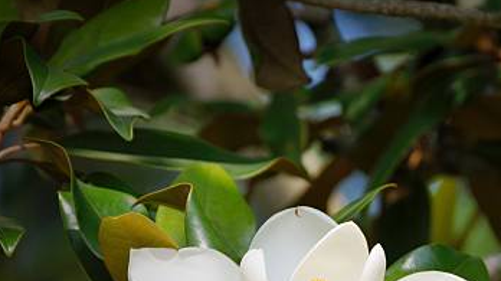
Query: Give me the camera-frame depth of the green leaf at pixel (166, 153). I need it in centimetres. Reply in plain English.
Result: It's roughly 105.3 cm from the lens.
